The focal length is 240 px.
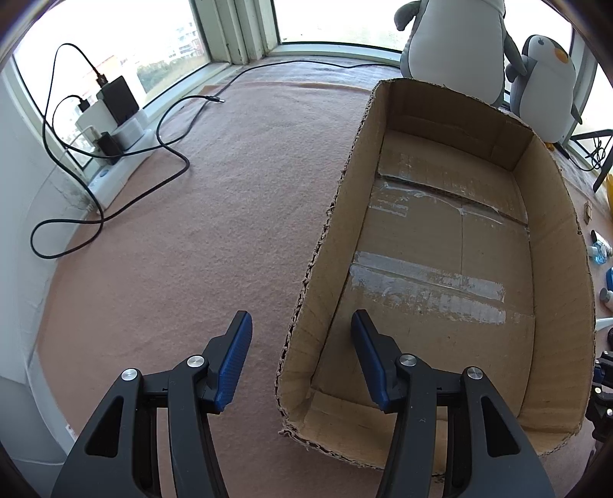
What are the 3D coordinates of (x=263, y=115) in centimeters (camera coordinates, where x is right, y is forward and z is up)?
(-4.7, 24.9, 17.0)

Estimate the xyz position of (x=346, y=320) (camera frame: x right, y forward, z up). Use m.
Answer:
(0.025, 0.130, -0.037)

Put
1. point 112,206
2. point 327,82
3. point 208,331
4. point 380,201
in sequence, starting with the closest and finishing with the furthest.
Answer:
point 208,331 < point 380,201 < point 112,206 < point 327,82

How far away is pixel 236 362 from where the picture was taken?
92 millimetres

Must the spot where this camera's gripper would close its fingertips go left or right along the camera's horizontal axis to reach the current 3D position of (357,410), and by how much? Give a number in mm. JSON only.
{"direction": "right", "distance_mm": 30}

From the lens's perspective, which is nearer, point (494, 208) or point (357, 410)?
point (357, 410)

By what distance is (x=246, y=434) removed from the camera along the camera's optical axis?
0.11 metres

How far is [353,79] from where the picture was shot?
0.29 metres

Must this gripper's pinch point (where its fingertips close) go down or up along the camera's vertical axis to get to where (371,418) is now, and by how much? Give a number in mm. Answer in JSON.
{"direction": "down", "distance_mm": 51}

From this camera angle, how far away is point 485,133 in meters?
0.16

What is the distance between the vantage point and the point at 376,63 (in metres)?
0.33

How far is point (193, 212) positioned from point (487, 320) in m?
0.24

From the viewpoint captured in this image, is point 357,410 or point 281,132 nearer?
point 357,410

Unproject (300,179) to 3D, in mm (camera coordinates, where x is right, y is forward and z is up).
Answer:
(-1, 190, 63)

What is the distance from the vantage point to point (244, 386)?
0.12 m

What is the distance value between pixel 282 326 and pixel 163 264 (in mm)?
110

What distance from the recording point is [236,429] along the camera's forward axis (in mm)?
110

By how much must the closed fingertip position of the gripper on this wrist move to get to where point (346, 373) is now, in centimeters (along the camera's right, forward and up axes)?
(2.4, -1.4, -2.9)

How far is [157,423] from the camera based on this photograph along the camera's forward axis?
110 mm

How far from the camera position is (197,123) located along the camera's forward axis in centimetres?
26.5

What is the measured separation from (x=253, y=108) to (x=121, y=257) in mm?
238

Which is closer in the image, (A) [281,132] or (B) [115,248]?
(B) [115,248]

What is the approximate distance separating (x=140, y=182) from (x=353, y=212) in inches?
9.72

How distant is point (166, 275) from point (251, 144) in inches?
6.00

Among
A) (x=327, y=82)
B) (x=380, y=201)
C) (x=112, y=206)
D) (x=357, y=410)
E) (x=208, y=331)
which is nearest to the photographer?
(x=357, y=410)

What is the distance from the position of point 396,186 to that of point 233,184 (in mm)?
138

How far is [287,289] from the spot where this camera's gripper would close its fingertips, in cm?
2.4
